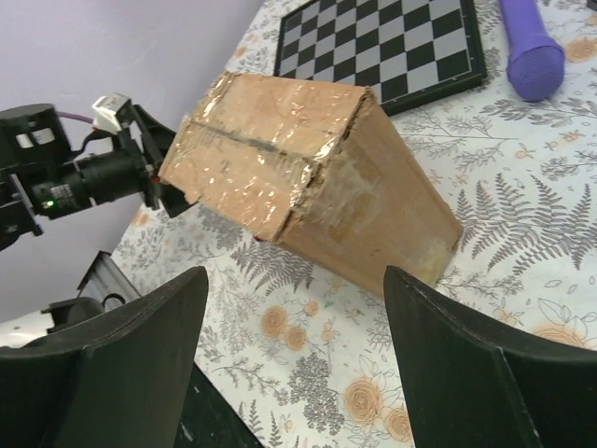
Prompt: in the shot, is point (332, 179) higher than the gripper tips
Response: Yes.

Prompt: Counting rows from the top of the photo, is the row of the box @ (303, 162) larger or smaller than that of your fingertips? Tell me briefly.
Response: The row number is smaller for the box @ (303, 162).

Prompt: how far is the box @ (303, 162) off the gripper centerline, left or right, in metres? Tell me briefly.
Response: 0.004 m right, roughly.

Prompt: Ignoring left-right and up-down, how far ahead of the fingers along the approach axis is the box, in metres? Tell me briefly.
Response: About 0.085 m along the axis.

